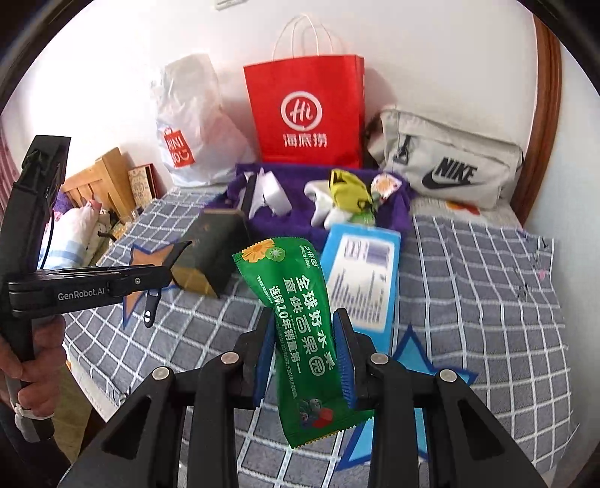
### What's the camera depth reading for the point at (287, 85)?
~36.1 cm

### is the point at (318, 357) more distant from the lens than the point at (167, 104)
nope

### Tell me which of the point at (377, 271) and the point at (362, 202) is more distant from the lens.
the point at (362, 202)

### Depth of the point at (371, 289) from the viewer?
~22.0 cm

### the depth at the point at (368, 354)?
~7.8 cm

